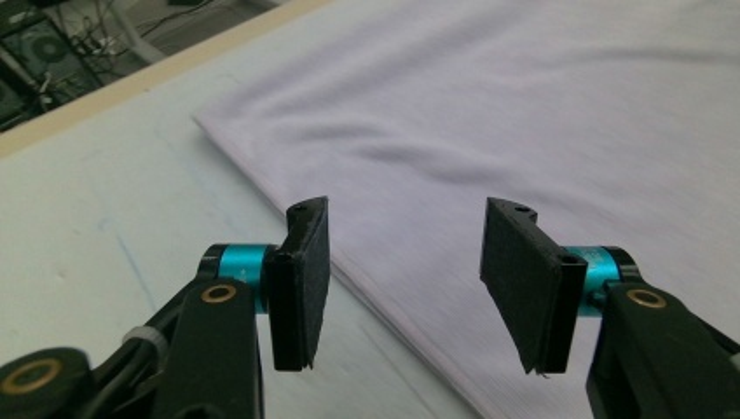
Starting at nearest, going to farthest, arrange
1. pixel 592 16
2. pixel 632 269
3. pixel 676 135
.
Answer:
pixel 632 269 < pixel 676 135 < pixel 592 16

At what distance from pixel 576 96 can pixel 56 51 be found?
1.542 m

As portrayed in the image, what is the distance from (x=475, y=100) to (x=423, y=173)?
75 millimetres

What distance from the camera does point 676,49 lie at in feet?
0.884

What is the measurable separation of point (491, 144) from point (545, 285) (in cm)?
17.1

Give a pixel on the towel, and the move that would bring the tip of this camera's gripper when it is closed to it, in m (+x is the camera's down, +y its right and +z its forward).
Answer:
(524, 112), offset (-0.070, 0.090, 0.131)

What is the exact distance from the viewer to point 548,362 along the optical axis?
0.244ft

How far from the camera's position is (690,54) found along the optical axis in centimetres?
26.5

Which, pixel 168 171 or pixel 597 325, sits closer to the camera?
pixel 597 325

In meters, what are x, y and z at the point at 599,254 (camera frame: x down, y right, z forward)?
(0.009, 0.049, 0.080)

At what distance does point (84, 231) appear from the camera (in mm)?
221

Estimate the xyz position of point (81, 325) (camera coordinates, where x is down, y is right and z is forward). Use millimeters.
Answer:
(57, -142, 184)

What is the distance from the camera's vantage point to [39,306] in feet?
0.634

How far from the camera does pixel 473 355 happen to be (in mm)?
160

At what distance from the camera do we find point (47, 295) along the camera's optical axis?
19.6cm

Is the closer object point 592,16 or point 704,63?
point 704,63

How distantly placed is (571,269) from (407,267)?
12.0 cm

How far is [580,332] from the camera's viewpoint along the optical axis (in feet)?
0.527
